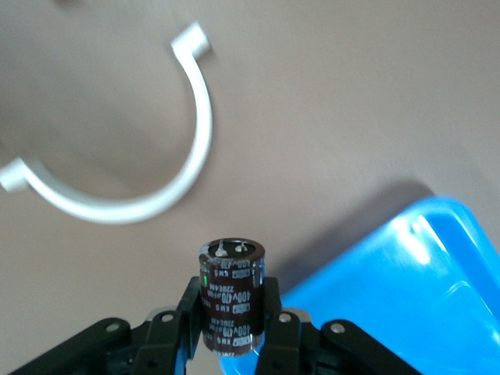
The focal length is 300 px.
**Question:** How far does the capacitor near (231, 295) lie from the point of view of this shot? Round it.
**Answer:** 13 cm

**Question:** Quick check: width of the capacitor near (231, 295)? Round it.
**Answer:** 3 cm

**Question:** Longest visible extent of the capacitor near (231, 295)? Round it.
**Answer:** 5 cm

